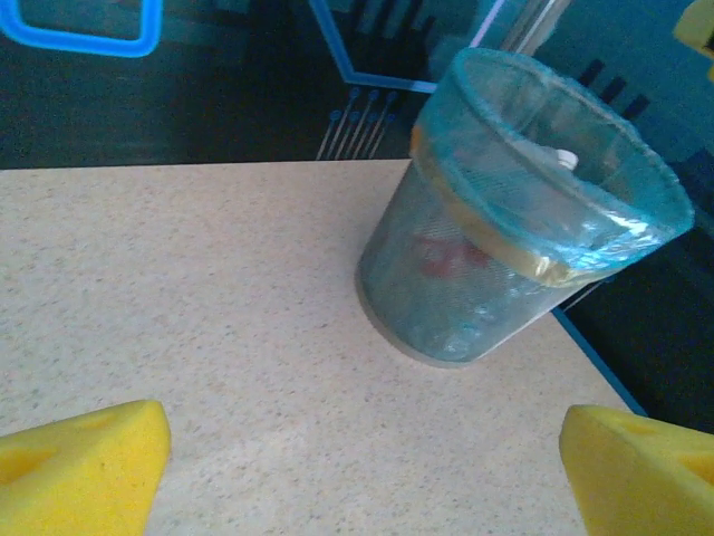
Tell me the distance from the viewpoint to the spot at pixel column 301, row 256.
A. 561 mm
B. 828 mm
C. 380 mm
A

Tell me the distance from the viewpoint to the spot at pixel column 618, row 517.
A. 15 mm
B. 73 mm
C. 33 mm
B

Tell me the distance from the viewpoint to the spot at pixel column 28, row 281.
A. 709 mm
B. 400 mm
B

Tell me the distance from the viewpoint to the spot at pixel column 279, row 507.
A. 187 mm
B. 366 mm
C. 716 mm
B

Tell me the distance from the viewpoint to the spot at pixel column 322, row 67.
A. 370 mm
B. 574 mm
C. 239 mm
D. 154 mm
B

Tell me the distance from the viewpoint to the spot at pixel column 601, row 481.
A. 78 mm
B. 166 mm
A

